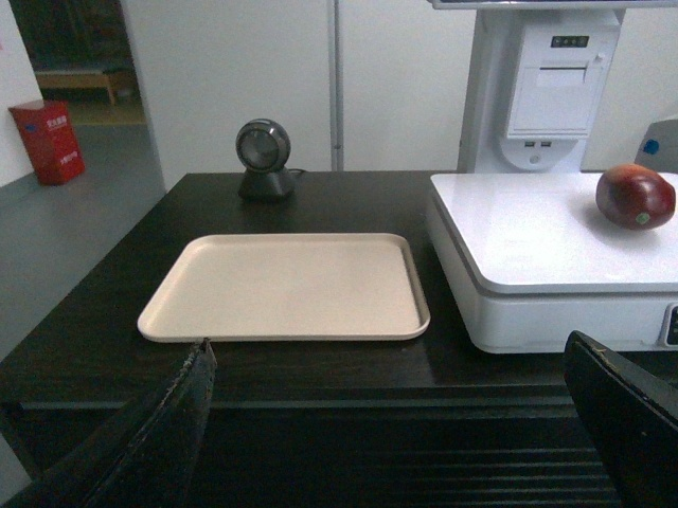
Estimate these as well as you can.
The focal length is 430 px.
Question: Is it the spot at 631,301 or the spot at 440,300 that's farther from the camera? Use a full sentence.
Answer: Of the spot at 631,301 and the spot at 440,300, the one farther from the camera is the spot at 440,300.

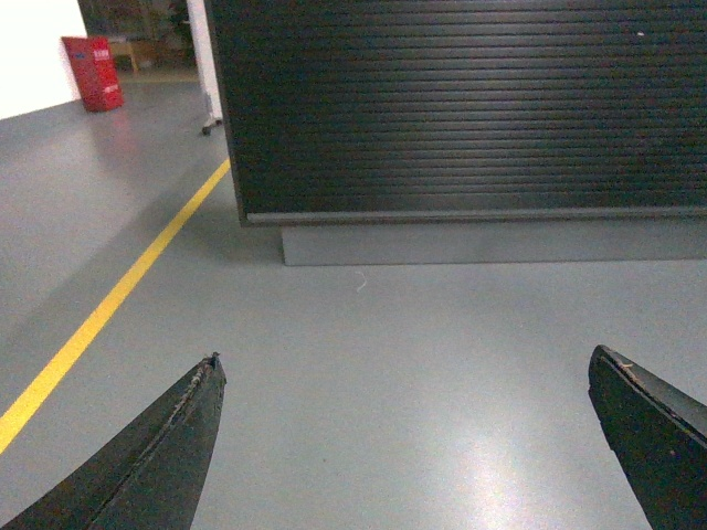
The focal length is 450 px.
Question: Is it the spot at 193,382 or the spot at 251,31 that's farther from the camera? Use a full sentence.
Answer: Of the spot at 193,382 and the spot at 251,31, the one farther from the camera is the spot at 251,31.

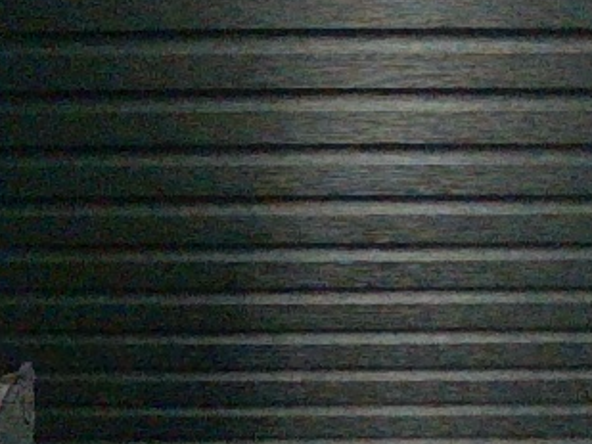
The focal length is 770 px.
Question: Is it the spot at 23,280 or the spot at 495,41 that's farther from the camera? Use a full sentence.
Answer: Of the spot at 23,280 and the spot at 495,41, the one farther from the camera is the spot at 23,280.

